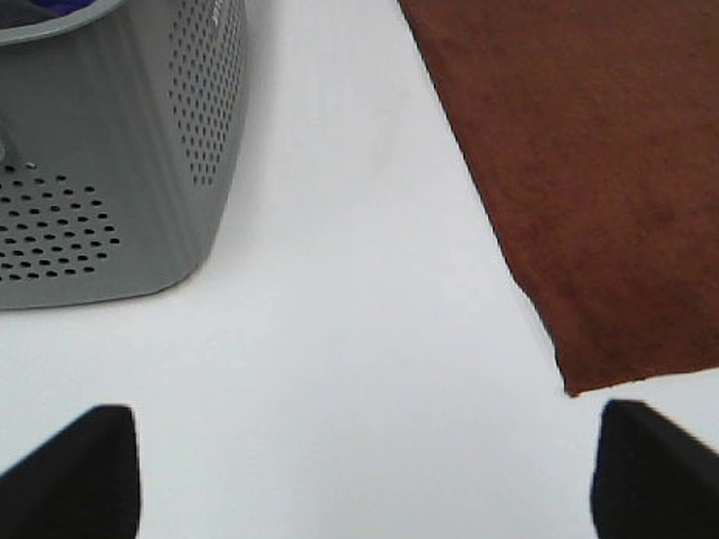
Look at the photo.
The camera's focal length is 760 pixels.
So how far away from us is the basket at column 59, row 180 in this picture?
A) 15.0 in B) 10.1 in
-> A)
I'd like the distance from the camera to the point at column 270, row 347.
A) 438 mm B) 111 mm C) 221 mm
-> A)
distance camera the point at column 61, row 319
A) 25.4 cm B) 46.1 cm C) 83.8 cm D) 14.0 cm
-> B)
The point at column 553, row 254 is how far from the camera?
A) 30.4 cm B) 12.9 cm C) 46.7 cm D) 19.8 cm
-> C)
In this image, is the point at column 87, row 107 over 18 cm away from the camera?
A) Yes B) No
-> A)
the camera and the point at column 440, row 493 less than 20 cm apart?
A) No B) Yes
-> A)
